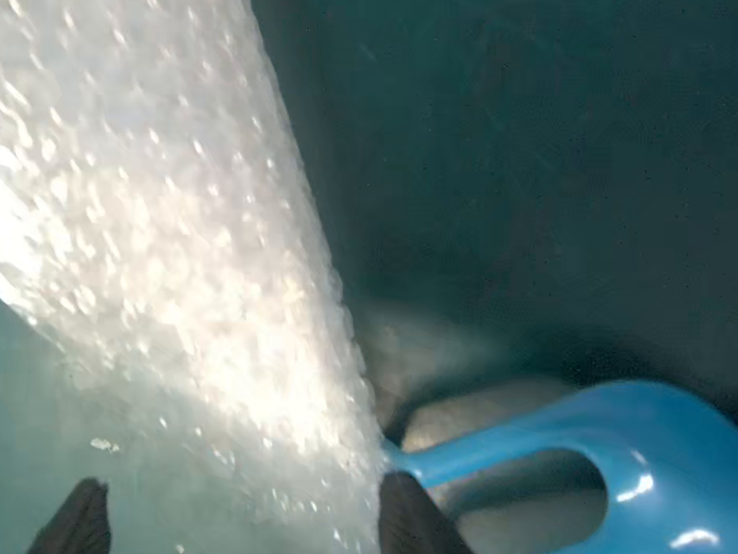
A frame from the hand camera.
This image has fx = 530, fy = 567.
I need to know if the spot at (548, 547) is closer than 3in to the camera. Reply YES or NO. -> NO
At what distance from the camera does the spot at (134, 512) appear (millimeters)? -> 185mm
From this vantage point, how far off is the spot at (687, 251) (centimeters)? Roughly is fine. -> 17cm
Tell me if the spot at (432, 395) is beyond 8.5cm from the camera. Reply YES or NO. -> YES
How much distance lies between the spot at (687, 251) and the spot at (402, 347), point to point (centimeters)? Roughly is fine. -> 8cm
